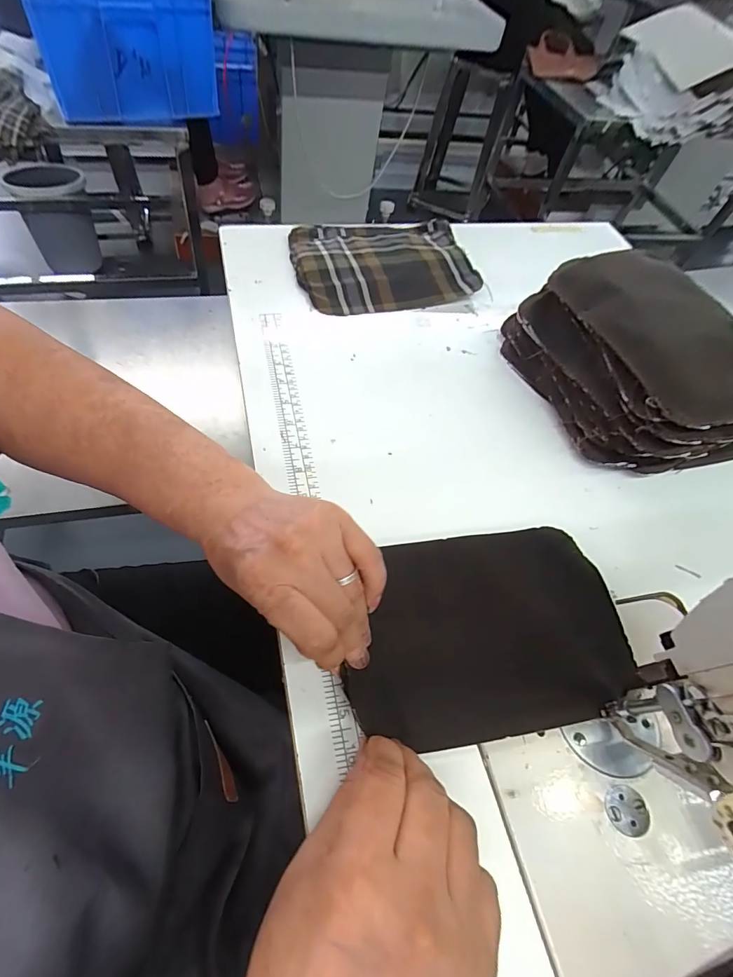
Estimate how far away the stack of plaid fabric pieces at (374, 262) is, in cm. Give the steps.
Edges: (296, 279), (478, 271)
Physical size ≈ 20.7 cm
Apparent size = sqrt((478 - 296)^2 + (279 - 271)^2) = 182 px
Focal length ≈ 410 px
Depth = focal length * physical size / apparent size = 410 * 20.7 / 182 = 46.6 cm
